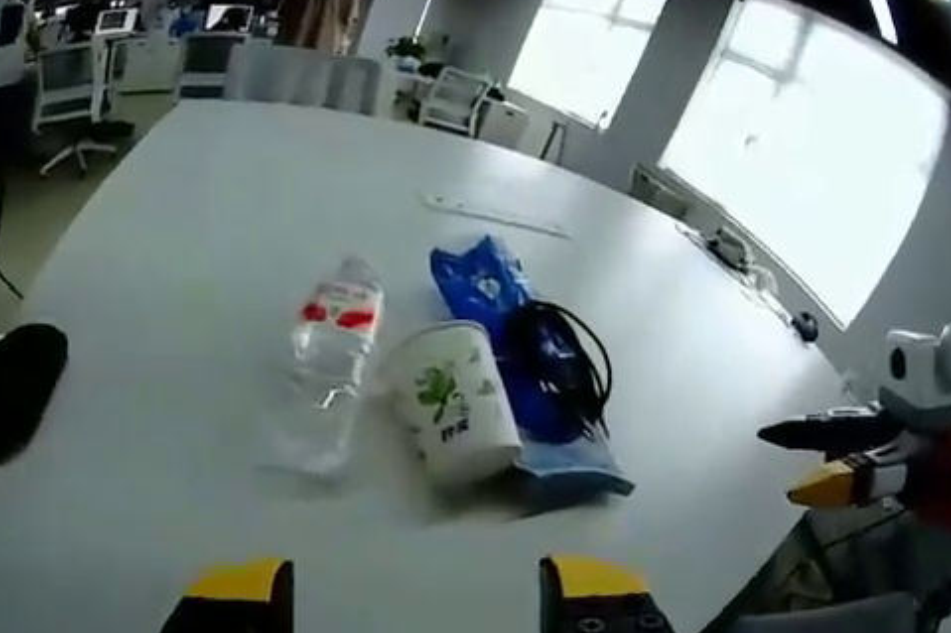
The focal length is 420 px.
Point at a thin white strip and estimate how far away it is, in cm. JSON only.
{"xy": [495, 217], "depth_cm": 59.8}
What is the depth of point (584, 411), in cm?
28.9
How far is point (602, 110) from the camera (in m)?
2.798
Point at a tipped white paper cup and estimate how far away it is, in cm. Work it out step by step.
Location: (451, 401)
Edge pixels: (426, 329), (474, 480)
Apparent span = sqrt((474 - 426)^2 + (480 - 329)^2) = 158 px
Physical span: about 9.1 cm
Distance from the camera = focal length * physical span / apparent span = 420 * 9.1 / 158 = 24.2 cm
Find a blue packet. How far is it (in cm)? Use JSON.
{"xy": [511, 296], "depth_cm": 34.9}
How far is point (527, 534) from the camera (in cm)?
23.6
